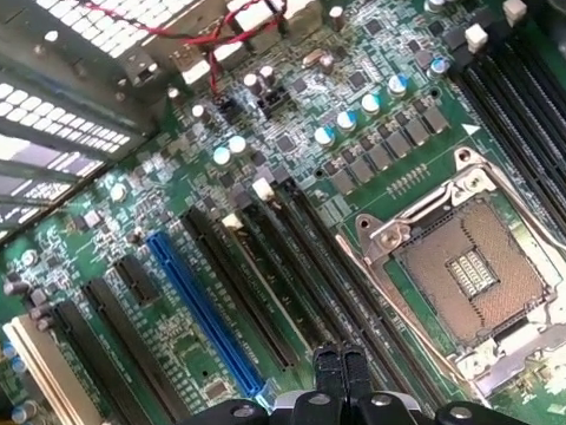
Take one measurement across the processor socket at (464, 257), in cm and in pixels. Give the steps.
Physical size ≈ 8.5 cm
Opposite edges: (418, 199), (536, 349)
Size in the image = √((536 − 418)² + (349 − 199)²) = 191 px
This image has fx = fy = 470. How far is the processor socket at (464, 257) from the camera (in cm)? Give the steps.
Distance from the camera = focal length × physical size / size in the image = 470 × 8.5 / 191 = 20.9 cm
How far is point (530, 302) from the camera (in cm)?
21.2
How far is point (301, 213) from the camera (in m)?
0.22
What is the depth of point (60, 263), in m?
0.24
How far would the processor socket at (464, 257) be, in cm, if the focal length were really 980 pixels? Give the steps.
Distance from the camera = focal length × physical size / size in the image = 980 × 8.5 / 191 = 43.6 cm
